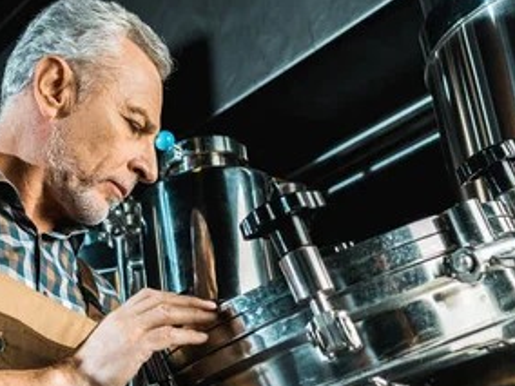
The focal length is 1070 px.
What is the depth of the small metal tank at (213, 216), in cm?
168.4
